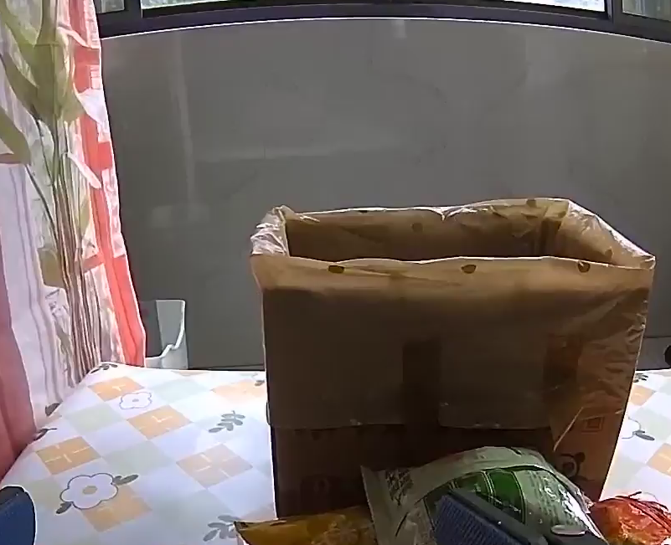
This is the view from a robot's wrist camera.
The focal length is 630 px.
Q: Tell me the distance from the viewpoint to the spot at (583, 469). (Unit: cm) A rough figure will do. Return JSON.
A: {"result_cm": 49}
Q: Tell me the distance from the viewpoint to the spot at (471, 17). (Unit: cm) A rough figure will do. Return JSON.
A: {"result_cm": 172}
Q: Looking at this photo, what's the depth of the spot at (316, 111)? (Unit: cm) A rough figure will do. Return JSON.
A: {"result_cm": 164}
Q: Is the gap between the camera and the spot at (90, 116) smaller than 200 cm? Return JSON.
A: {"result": true}
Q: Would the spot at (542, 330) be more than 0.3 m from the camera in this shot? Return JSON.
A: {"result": true}
